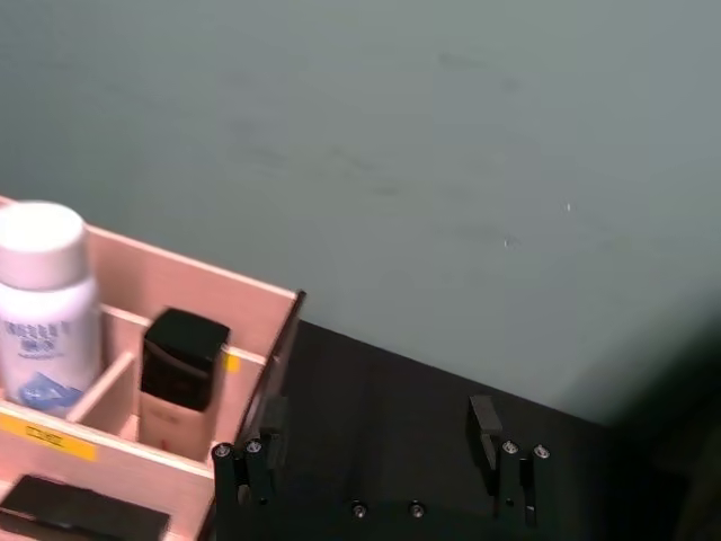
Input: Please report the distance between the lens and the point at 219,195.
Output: 0.447 m
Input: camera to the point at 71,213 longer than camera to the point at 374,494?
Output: No
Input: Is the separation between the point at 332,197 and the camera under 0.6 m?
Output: Yes
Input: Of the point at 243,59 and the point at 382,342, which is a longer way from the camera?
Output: The point at 382,342
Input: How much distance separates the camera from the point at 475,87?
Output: 0.358 m
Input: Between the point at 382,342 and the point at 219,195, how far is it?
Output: 0.236 m
